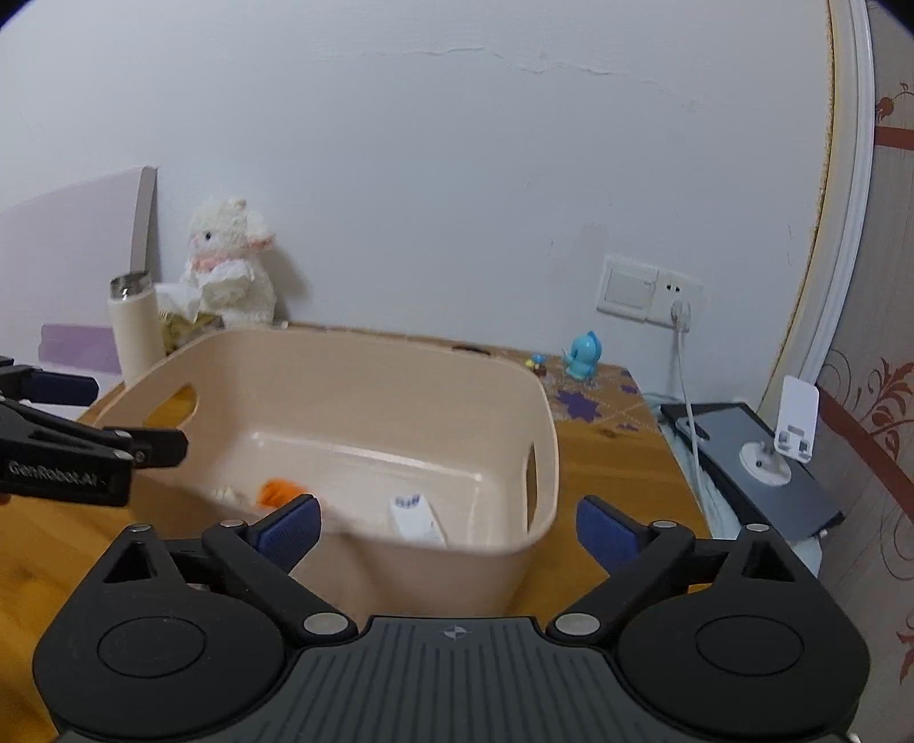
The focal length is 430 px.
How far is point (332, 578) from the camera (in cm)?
20.4
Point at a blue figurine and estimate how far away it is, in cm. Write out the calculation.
Position in the image: (585, 352)
Opposite edges: (575, 378), (590, 331)
Apparent span = sqrt((590 - 575)^2 + (378 - 331)^2) = 49 px
Physical span: about 7.3 cm
Distance from the camera = focal length * physical span / apparent span = 430 * 7.3 / 49 = 64.1 cm
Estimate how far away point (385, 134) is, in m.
0.532
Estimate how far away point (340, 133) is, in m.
0.533
